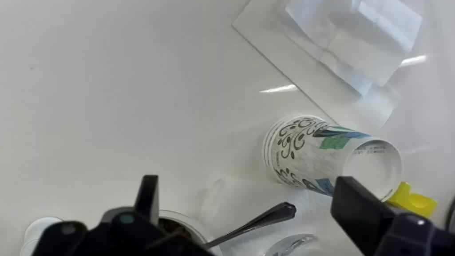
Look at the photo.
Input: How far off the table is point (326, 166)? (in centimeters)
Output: 11.4
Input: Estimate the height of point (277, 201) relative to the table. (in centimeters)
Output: 1.8
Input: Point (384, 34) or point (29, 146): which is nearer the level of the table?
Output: point (29, 146)
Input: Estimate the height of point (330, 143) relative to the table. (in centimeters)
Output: 10.7
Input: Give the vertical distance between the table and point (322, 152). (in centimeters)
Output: 10.4
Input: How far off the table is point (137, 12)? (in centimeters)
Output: 0.0
